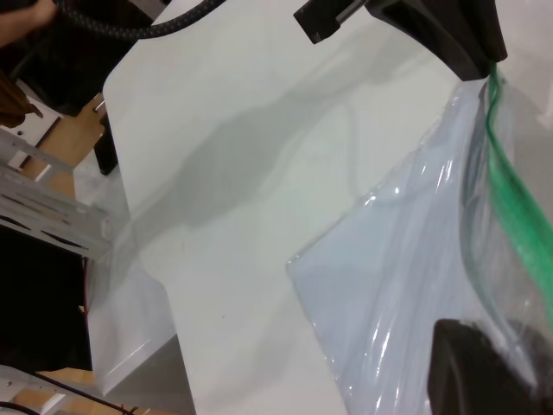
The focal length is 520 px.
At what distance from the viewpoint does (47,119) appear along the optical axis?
11.319 ft

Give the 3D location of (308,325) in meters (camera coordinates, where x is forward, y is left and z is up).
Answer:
(0.403, -0.028, -0.087)

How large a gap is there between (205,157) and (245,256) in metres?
0.16

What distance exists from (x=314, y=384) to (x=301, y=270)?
9.1cm

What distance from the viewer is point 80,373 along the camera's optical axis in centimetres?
117.6

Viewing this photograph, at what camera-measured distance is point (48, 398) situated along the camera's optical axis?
1.04 m

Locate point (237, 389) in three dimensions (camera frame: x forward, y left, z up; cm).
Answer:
(42.5, 2.8, -14.3)

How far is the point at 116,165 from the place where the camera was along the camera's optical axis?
1453mm

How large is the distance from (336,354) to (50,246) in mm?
1011

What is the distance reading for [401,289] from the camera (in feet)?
1.14

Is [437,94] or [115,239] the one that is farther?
[115,239]

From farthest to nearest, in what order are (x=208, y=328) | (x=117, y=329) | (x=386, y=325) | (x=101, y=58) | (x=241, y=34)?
1. (x=101, y=58)
2. (x=117, y=329)
3. (x=241, y=34)
4. (x=208, y=328)
5. (x=386, y=325)

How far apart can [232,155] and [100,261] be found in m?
0.84

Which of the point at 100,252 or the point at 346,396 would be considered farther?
the point at 100,252

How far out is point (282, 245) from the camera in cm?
45.3

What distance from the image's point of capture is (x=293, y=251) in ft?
1.45

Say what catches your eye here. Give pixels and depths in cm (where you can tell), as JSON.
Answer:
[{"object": "bag", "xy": [415, 286], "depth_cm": 33.7}, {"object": "black cable", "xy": [149, 29]}]

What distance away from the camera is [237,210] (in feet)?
1.69
